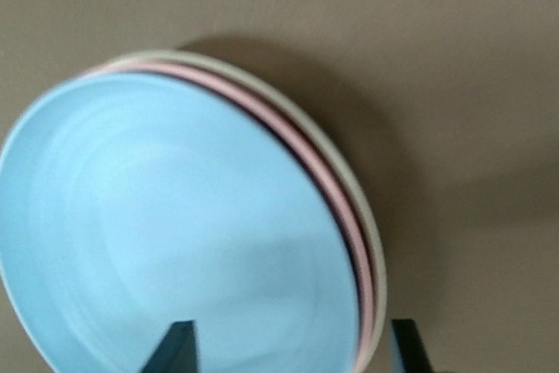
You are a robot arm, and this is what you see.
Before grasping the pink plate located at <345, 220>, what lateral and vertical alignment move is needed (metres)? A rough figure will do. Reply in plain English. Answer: Along its own axes, the gripper should go toward the pink plate located at <345, 220> by 0.02 metres to the right and 0.03 metres up.
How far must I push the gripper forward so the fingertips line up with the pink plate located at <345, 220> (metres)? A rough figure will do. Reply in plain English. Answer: Along the tool axis, the pink plate located at <345, 220> sits beyond the tool tip by 0.05 metres.
